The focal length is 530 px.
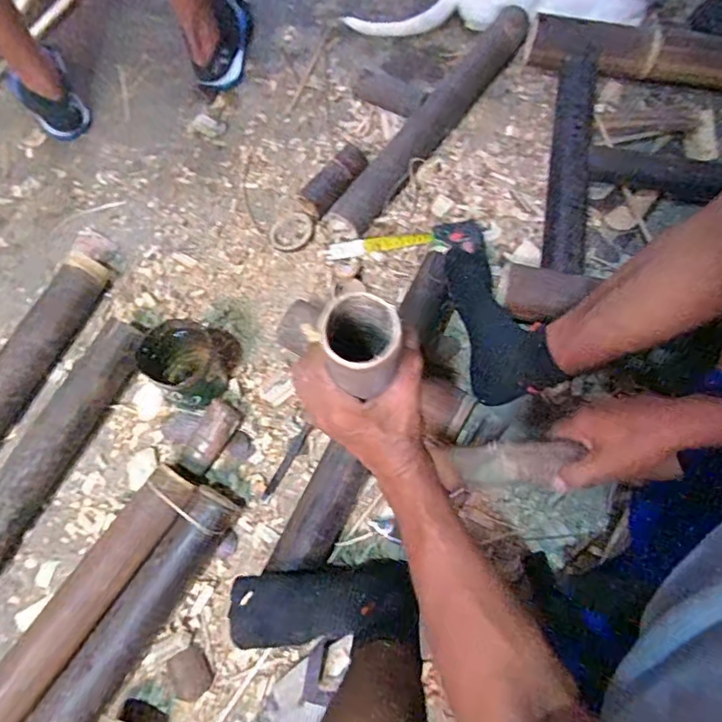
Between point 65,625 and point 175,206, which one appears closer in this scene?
point 65,625

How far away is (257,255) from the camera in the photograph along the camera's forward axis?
87.2 cm

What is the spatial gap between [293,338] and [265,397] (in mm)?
101

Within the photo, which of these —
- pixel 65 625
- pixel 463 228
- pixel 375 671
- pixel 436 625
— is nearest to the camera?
pixel 436 625

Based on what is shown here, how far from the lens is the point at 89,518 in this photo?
29.49 inches

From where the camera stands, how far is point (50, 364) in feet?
2.651

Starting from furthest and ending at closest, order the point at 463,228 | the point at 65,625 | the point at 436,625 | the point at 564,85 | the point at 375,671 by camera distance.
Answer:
the point at 564,85
the point at 463,228
the point at 65,625
the point at 375,671
the point at 436,625

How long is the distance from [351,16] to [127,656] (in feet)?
3.696

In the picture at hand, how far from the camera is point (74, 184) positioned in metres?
0.931

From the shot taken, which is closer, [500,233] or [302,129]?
[500,233]

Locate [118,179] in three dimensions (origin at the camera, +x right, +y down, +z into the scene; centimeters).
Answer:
(-43.0, -32.2, 93.4)

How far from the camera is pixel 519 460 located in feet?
1.844

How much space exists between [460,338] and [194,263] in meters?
0.451

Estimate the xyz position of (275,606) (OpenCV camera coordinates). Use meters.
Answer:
(-0.101, 0.290, 0.621)

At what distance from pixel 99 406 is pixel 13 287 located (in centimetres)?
30.2

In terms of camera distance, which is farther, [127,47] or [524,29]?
[127,47]

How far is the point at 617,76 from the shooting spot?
0.915 meters

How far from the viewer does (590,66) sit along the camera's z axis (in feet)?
3.000

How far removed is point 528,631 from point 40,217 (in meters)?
0.970

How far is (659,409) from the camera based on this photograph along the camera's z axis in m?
0.475

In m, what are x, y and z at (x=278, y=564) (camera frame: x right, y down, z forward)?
(-0.105, 0.257, 0.665)

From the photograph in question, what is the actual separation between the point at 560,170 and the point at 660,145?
0.648 ft

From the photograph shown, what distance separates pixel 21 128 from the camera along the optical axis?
37.75 inches
